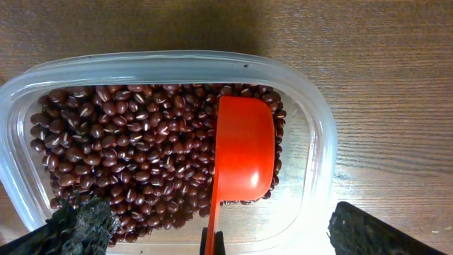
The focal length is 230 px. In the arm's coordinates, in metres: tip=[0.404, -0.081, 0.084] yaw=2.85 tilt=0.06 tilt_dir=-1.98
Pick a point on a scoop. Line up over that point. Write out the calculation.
Scoop: at (244, 137)
Spot straight below the gripper: (224, 186)
Error right in the picture ≈ 0.010 m
Error up in the picture ≈ 0.023 m
Picture right, in the arm's axes = (cos(yaw), sin(yaw)) = (cos(2.85), sin(2.85)) = (-0.958, 0.287)
Picture up, in the arm's axes = (-sin(yaw), cos(yaw)) = (-0.287, -0.958)
Move = error right × picture right + error up × picture up = 0.010 × (-0.958, 0.287) + 0.023 × (-0.287, -0.958) = (-0.016, -0.019) m
Target = tip + move = (0.404, -0.081) + (-0.016, -0.019) = (0.388, -0.100) m
Length of the move = √((-0.016)² + (-0.019)²) = 0.025 m
Lined up before moving (within 0.02 m)? 0.025 ≥ 0.02, so no
